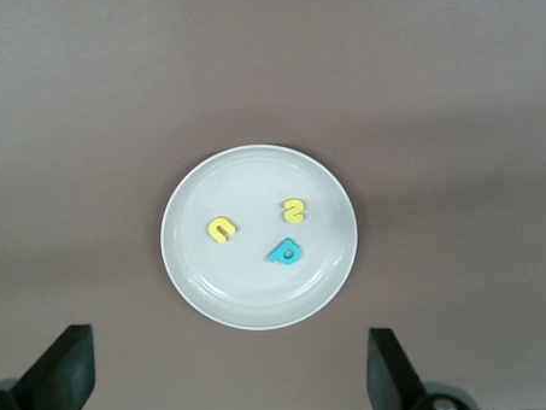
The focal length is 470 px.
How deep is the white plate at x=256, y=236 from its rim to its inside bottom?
1.7 centimeters
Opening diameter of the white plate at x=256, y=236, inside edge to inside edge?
18.9 centimeters
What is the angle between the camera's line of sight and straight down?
17 deg
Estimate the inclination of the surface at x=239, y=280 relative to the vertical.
87 deg
